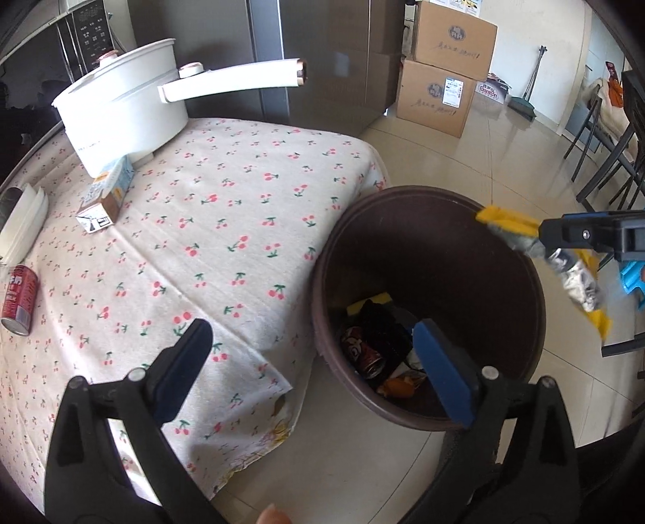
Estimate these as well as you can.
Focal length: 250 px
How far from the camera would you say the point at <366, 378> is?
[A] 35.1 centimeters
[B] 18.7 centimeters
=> A
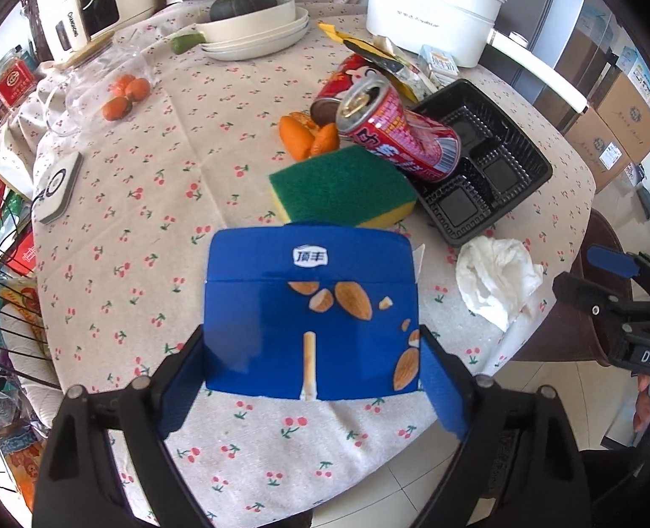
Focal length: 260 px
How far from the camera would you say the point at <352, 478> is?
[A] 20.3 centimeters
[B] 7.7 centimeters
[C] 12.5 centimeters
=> C
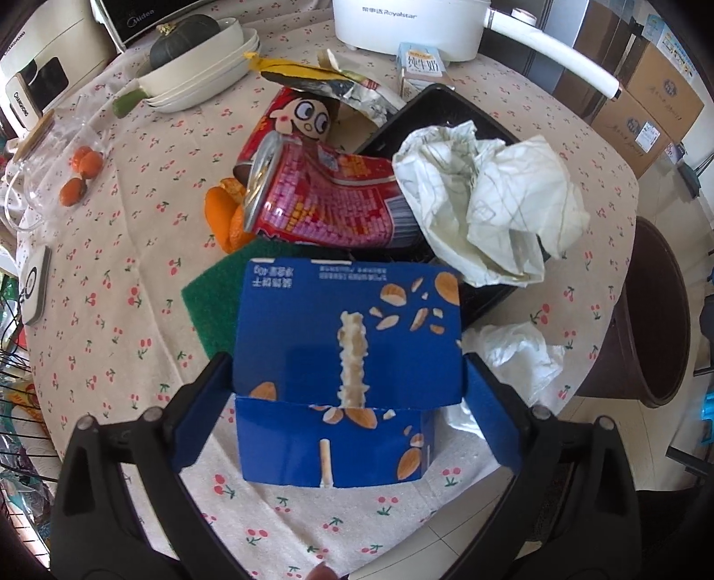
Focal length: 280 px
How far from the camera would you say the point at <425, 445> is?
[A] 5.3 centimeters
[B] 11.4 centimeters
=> B
